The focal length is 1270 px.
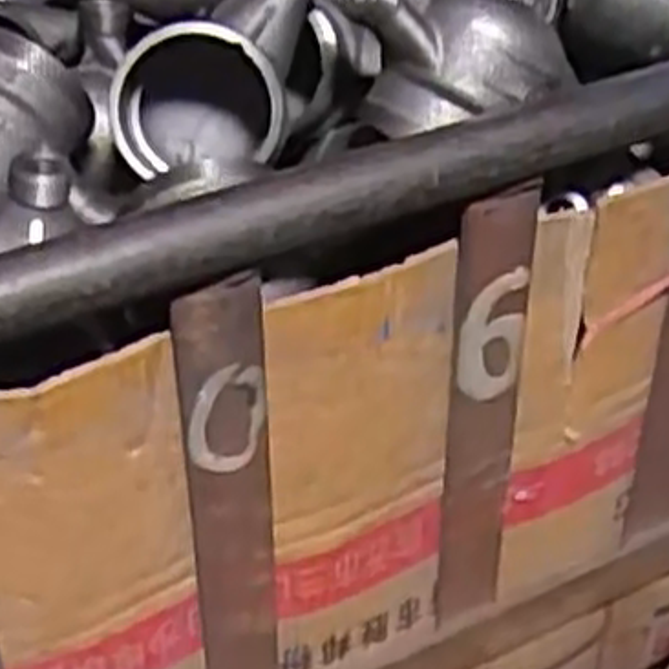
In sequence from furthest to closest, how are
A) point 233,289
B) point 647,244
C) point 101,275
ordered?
point 647,244 → point 233,289 → point 101,275

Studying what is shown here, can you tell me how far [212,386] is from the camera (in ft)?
1.816

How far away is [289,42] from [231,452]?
0.214 metres

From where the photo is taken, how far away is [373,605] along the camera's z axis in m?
0.701

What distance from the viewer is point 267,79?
1.984 ft

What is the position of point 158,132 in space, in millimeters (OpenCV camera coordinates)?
(-92, -105, 659)

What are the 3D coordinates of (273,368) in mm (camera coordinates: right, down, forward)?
(-27, 15, 569)

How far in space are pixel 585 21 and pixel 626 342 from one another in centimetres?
17.2

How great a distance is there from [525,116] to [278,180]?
0.119 meters

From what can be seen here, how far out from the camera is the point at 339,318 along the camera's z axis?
1.869 feet

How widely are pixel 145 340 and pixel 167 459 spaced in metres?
0.067

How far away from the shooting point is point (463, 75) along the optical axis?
1.877ft

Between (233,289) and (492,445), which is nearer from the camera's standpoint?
(233,289)

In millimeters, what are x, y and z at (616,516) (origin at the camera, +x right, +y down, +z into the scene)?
(172, 111, 769)

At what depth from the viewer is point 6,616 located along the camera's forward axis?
56.4cm

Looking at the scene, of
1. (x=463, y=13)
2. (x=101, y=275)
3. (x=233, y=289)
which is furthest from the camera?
(x=463, y=13)

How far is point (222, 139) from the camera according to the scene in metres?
0.659

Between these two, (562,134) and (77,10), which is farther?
(77,10)

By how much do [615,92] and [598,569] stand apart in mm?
332

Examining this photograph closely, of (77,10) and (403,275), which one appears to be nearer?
(403,275)

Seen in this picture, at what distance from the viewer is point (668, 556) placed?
82.3 centimetres

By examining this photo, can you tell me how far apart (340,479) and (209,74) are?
20.9cm

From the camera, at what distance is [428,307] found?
1.957ft
